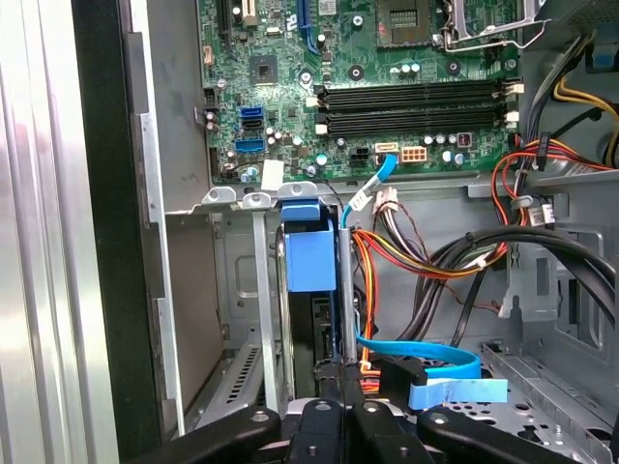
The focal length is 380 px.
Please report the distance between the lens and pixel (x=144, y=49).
15.3 centimetres
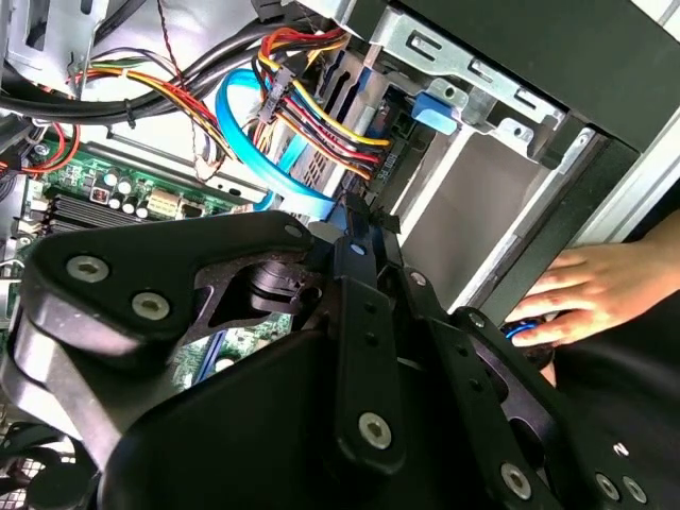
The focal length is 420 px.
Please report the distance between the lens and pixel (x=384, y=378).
7.6 centimetres
